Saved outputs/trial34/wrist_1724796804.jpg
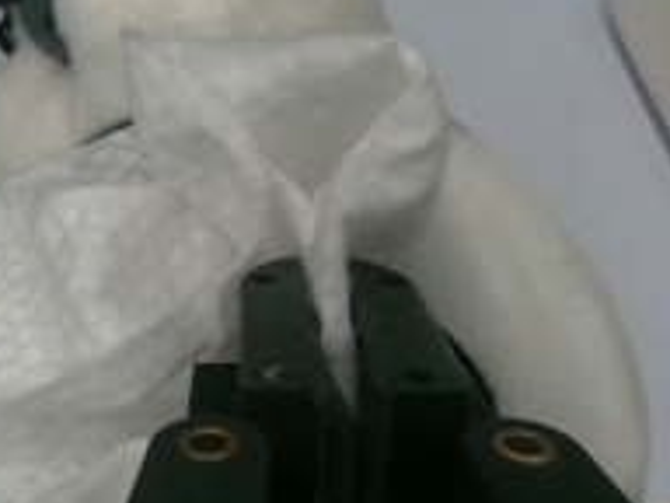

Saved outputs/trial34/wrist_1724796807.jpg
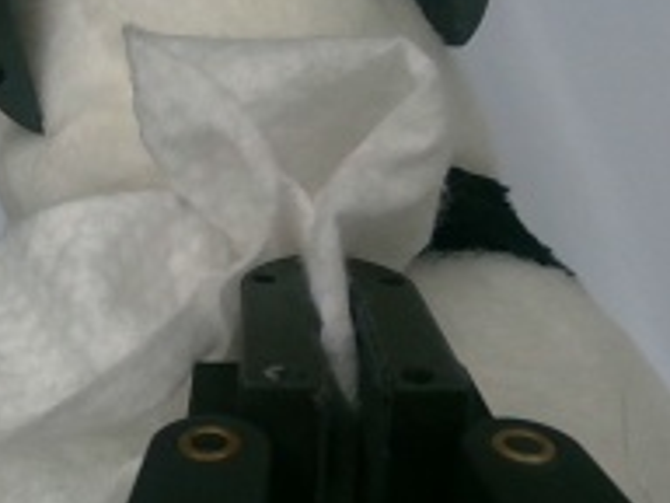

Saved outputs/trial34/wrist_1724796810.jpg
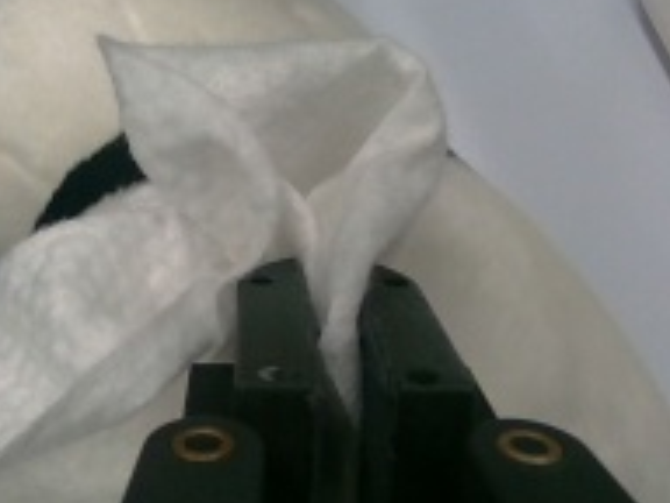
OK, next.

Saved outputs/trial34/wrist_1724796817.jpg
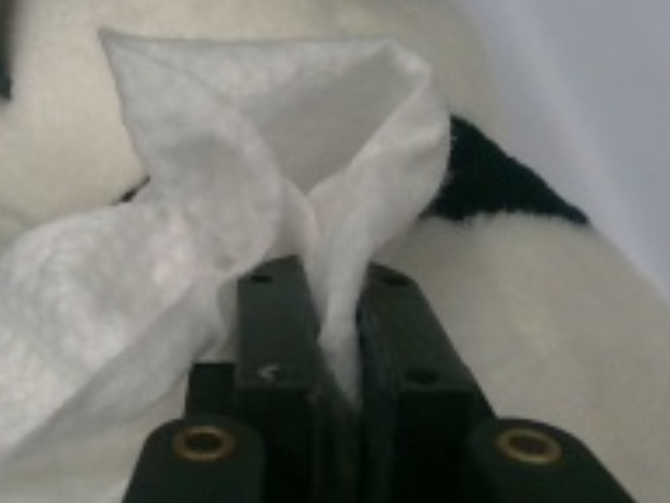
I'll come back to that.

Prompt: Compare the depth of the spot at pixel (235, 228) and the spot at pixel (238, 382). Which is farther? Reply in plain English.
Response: Looks like the spot at pixel (235, 228).

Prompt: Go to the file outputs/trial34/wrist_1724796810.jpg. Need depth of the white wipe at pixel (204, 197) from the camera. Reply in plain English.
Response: Maybe 12.8 cm.

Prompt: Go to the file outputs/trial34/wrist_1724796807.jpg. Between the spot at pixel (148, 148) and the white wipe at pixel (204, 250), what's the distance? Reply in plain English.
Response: About 2.0 cm.

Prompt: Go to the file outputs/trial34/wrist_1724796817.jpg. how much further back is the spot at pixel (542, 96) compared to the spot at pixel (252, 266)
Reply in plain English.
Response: I'd say 15.9 cm.

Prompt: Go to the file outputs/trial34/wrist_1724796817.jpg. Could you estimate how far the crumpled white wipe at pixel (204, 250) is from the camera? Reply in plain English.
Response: It's about 12.7 cm away.

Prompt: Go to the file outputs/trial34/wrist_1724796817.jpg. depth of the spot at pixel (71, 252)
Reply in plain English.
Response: Estimated at 12.6 cm.

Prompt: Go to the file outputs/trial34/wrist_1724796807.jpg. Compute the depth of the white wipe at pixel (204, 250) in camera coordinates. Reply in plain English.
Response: Looks like 13.1 cm.

